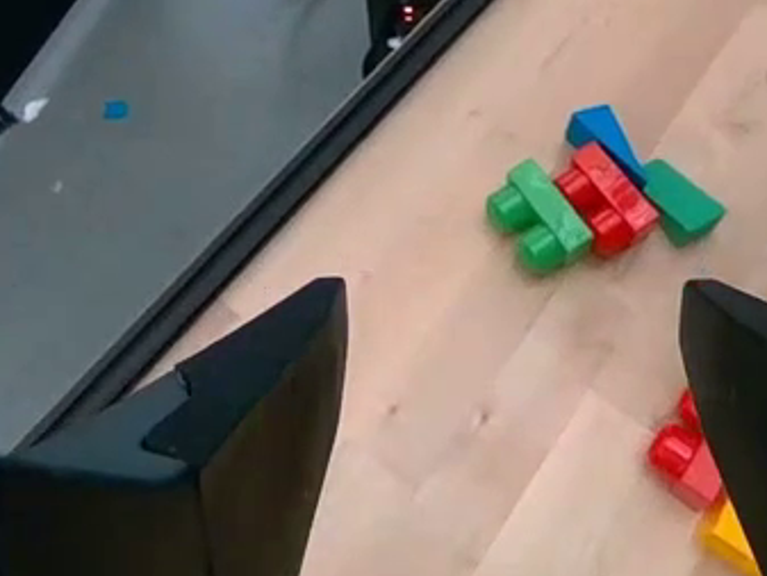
If a detector's box slid from the yellow block at pixel (722,536) onto the red two-stud plastic brick at pixel (595,185) by mistake, did it slide left or right?

Left

If a divider were set up midway between the yellow block at pixel (722,536) and the red two-stud plastic brick at pixel (595,185), which compartment would the yellow block at pixel (722,536) end up in, from the camera's view: left or right?

Right

Sorting by position in the frame with the highest in the image listed first, which of the yellow block at pixel (722,536) or the long green brick at pixel (690,210) comes first?

The long green brick

